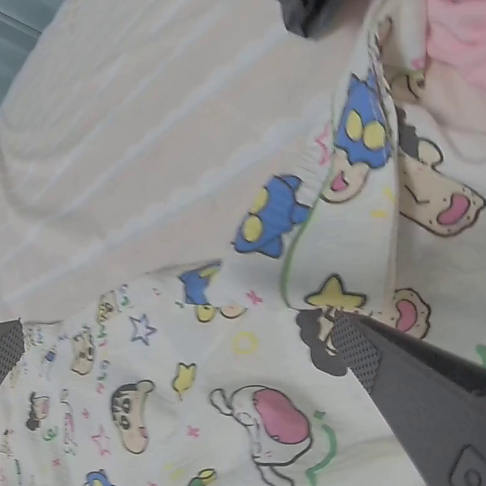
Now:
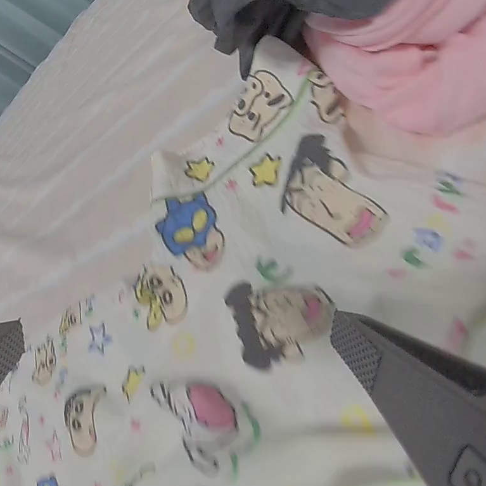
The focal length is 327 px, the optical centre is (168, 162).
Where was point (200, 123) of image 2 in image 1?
[237, 82]
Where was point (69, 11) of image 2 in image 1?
out of view
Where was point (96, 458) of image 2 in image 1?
[149, 457]
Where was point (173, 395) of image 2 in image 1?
[233, 399]
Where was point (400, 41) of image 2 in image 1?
out of view
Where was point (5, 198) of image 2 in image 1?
[23, 172]
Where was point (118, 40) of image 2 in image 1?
out of view
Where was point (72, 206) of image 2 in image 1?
[96, 180]
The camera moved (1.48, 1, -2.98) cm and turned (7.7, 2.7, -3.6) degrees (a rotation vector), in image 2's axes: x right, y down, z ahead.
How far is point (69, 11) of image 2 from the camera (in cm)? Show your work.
In image 1: out of view, so can't triangulate
Depth ≈ 128.6 cm
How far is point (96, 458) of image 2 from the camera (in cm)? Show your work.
In image 1: (149, 457)
Lens distortion: too large to triangulate
Depth ≈ 16.3 cm
